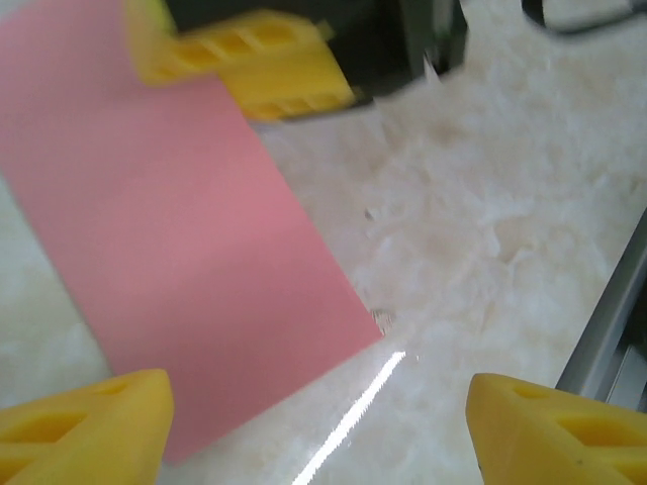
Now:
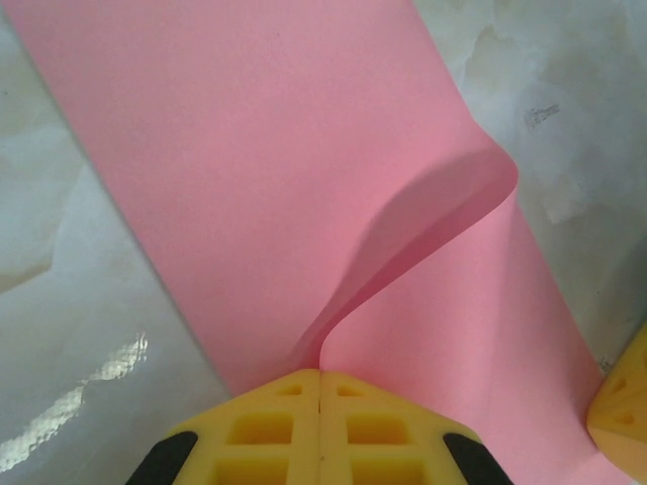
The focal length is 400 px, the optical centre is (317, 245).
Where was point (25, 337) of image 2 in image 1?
out of view
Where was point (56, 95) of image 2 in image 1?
out of view
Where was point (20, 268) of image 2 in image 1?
out of view
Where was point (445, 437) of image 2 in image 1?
on the gripper
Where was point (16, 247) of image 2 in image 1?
out of view
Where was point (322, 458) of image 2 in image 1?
on the gripper
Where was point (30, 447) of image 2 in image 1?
out of view
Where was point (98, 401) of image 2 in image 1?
out of view
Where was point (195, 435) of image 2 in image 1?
on the gripper
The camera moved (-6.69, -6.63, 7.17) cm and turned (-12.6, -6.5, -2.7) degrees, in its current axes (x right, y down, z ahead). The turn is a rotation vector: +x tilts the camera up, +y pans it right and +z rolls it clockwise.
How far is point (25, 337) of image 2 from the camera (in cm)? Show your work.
Same point in image 1: out of view, so can't triangulate
Depth ≈ 8.3 cm
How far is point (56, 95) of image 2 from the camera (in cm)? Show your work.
Same point in image 1: out of view, so can't triangulate
Depth ≈ 8.7 cm
